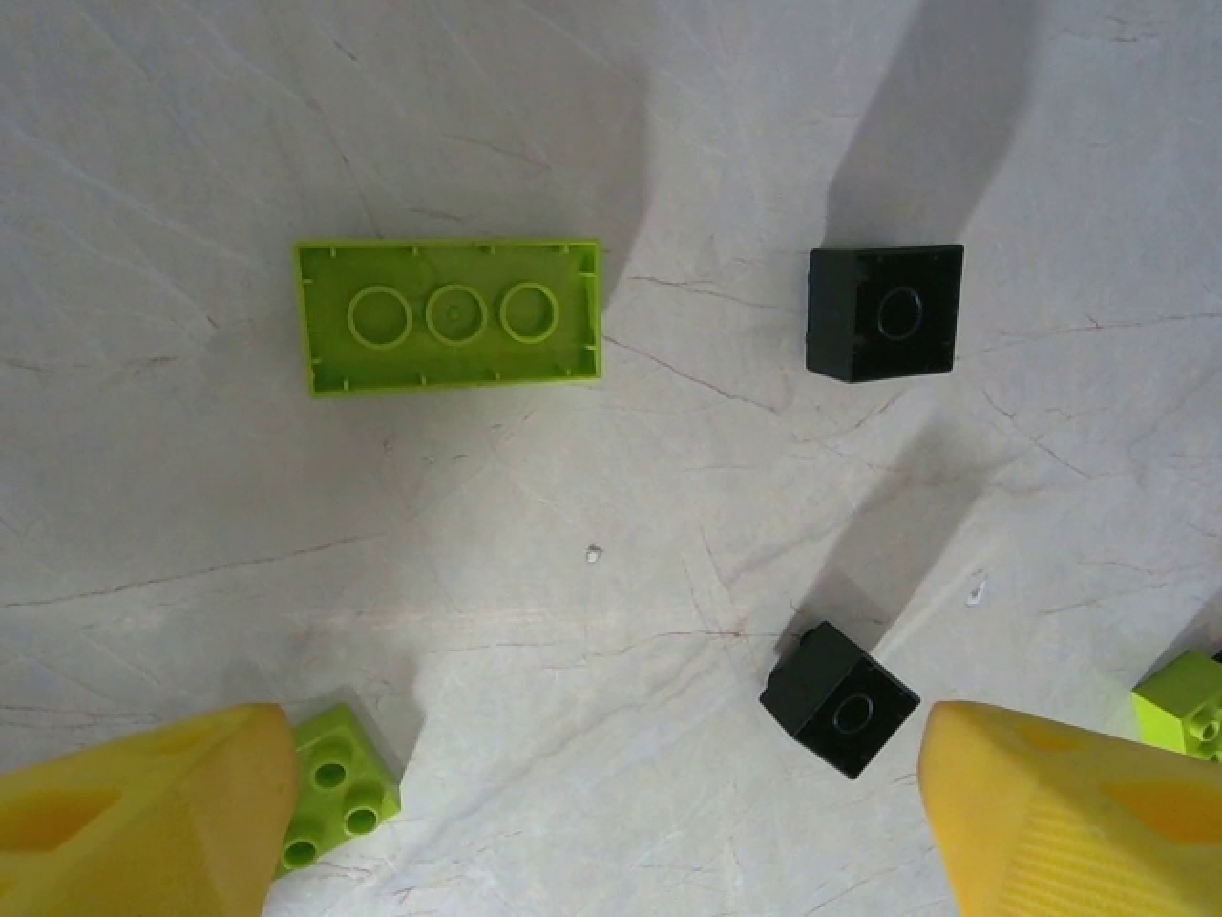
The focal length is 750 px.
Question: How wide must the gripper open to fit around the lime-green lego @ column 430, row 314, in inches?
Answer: Just about 1.2 inches.

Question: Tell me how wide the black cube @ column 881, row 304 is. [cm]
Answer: The black cube @ column 881, row 304: about 3.6 centimetres.

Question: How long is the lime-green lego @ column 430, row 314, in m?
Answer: I'd put the lime-green lego @ column 430, row 314 at 0.063 metres.

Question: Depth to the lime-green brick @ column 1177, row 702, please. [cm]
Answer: It's roughly 27.8 centimetres from the lens.

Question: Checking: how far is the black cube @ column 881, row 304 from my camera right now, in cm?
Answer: It's 18.0 centimetres away.

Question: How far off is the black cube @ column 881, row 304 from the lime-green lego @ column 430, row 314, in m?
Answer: Just about 0.106 metres.

